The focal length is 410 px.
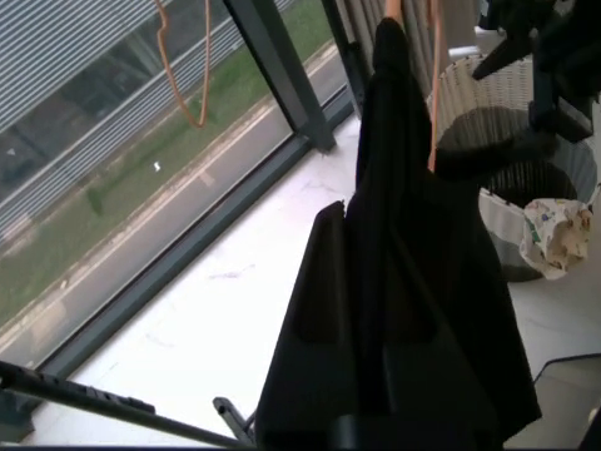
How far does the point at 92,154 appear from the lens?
49.79 inches

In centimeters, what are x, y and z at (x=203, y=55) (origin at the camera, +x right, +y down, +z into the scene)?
(-31.4, -54.8, 133.5)

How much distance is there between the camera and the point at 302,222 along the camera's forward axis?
58.34 inches

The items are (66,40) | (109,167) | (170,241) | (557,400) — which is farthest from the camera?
(170,241)

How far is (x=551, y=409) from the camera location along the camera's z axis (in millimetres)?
715

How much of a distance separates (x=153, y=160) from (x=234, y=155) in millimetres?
310

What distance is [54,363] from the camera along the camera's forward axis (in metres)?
1.447

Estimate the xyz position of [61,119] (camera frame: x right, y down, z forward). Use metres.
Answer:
(-0.675, -0.299, 1.175)

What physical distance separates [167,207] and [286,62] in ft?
2.167

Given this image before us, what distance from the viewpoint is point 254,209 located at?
1.594 m

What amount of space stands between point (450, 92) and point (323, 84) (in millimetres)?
736

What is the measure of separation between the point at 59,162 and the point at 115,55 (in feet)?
1.151

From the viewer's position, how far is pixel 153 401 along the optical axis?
1285 millimetres

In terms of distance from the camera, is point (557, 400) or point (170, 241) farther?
point (170, 241)

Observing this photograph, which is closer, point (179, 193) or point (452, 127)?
point (452, 127)

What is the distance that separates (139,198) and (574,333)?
135.4 centimetres

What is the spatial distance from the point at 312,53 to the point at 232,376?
119.3 cm

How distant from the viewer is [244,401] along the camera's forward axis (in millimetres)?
1185

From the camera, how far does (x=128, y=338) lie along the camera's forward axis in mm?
1455

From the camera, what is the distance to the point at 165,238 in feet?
5.098

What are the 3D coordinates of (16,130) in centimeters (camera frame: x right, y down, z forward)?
(-76.5, -25.5, 112.3)

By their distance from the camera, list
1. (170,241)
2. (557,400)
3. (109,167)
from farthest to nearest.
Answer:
(170,241) → (109,167) → (557,400)
